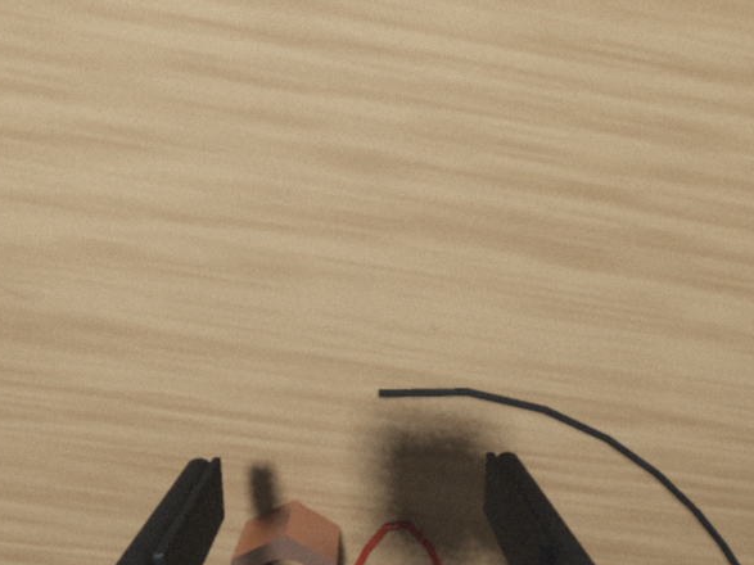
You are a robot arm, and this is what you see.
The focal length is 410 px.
[INFO] planar end effector move to pixel <696, 284> (mm): right: 130 and up: 52
[INFO] TCP correction for pixel <420, 147> (mm): right: 24 and up: 101
[INFO] fingertip plane to pixel <420, 147> (mm): 44
[INFO] measured fingertip distance to pixel <293, 5> (mm): 153
